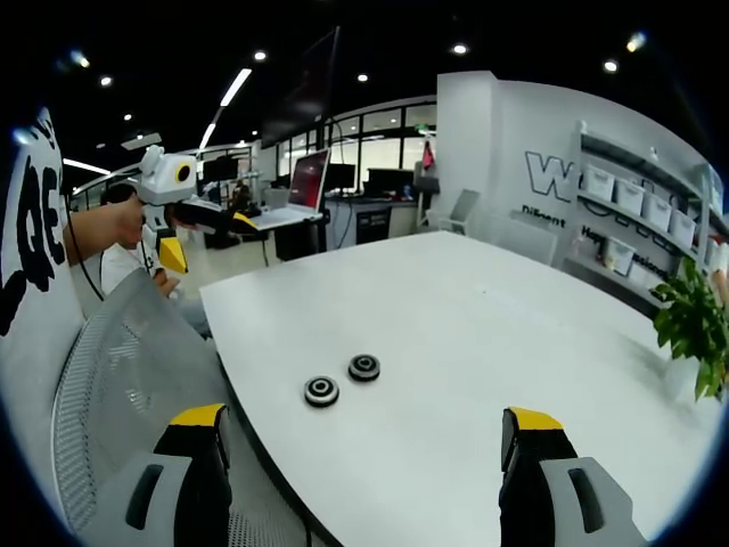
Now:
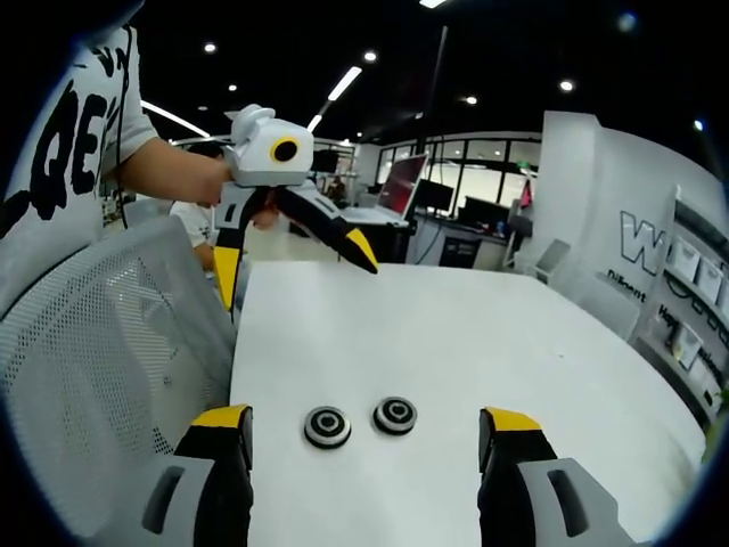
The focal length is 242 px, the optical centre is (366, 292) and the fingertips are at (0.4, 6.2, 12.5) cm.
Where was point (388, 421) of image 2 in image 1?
[360, 371]
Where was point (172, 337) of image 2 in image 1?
[173, 374]
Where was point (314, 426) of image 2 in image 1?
[312, 392]
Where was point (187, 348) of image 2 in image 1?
[184, 379]
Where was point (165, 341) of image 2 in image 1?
[169, 378]
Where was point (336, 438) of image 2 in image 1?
[330, 396]
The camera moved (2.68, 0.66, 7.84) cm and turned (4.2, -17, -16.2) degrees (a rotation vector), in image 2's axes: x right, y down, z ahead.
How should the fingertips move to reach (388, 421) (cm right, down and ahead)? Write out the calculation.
Same point in image 1: (360, 371)
Lens distortion: too large to triangulate
Depth by eye ≈ 20.9 cm
Right of the camera ≈ 2.2 cm
Down from the camera ≈ 12.4 cm
Offset = (right, down, depth) - fingertips = (2.2, 12.4, 20.9) - (0.4, 6.2, 12.5) = (1.8, 6.2, 8.4) cm
If I closed now, would that point be between the fingertips? no
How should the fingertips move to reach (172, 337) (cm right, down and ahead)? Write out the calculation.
Same point in image 1: (173, 374)
Lens distortion: large, but it has little effect on this depth
With the camera's turn undone = (173, 374) rotated by (-4.2, 17, 16.2) degrees = (253, 338)
Parallax in x = 253 - 172 = 81 px
Pixels from centre = 253 - 366 = -113 px
Depth = (focal length * move right - pixels from centre * move ahead) / parallax = (242 * 2.68 - (-113) * 7.84) / 81 = (648.56 - (-885.92)) / 81 = 1534.48 / 81 = 18.9 cm
Right of the camera ≈ -20.2 cm
Down from the camera ≈ 4.7 cm
Offset = (right, down, depth) - fingertips = (-20.2, 4.7, 18.9) - (0.4, 6.2, 12.5) = (-20.6, -1.5, 6.4) cm
If I closed now, would that point be between the fingertips? no
